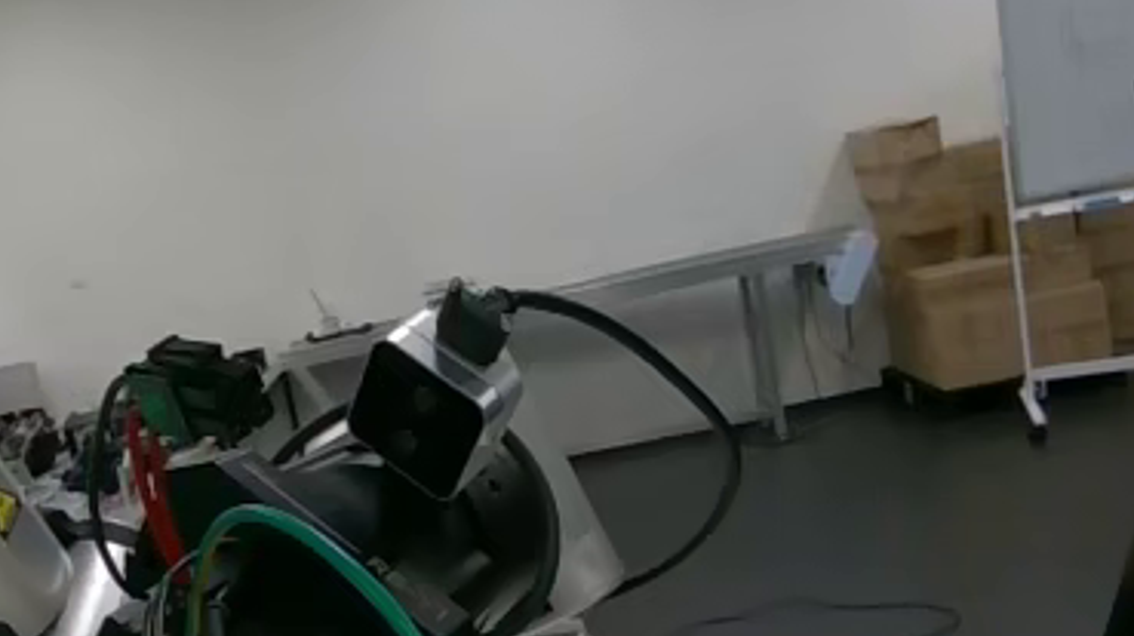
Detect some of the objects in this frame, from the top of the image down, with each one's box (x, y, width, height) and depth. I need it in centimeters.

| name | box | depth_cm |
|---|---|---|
| cardboard box | [845, 117, 98, 92] | 454.9 |
| cardboard box | [943, 138, 62, 59] | 447.9 |
| long grey table | [274, 227, 580, 215] | 473.8 |
| cardboard box | [1023, 240, 71, 55] | 435.7 |
| cardboard box | [888, 255, 224, 135] | 444.8 |

